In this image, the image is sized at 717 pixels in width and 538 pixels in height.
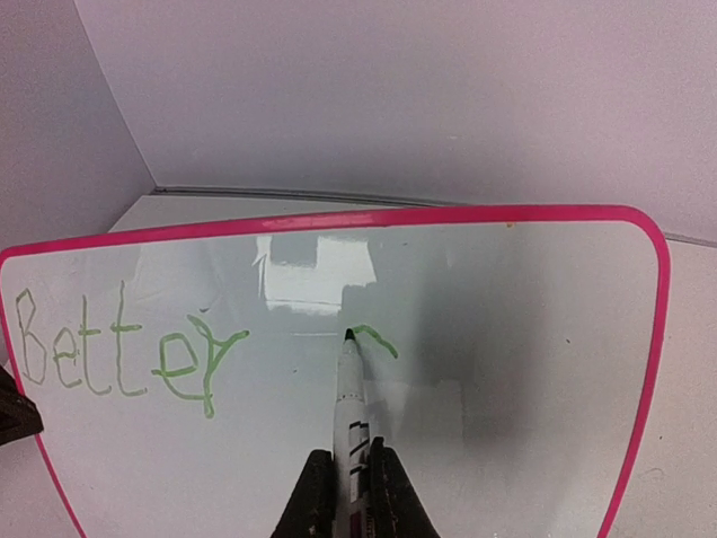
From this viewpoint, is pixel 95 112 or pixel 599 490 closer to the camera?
pixel 599 490

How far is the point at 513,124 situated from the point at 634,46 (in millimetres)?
183

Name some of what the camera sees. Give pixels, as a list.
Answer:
- marker (351, 382)

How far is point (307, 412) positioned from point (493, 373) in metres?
0.079

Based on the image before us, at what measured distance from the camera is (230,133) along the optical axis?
0.609 m

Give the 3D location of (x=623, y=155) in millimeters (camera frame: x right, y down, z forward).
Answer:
(334, -143, 396)

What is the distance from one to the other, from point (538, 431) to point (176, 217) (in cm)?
64.9

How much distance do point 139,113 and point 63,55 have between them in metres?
0.199

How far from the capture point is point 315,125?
543 millimetres

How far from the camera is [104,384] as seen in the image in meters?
0.172

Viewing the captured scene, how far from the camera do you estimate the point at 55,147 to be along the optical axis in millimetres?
520

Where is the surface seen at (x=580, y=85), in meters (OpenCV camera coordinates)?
(0.255, -0.210, 0.361)

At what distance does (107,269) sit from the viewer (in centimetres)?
16.1

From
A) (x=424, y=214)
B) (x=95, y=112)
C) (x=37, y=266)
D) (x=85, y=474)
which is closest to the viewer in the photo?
(x=424, y=214)

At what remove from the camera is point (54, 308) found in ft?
0.557

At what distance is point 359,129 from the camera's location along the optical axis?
1.720 ft

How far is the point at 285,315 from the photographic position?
0.499ft

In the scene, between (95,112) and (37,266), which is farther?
(95,112)
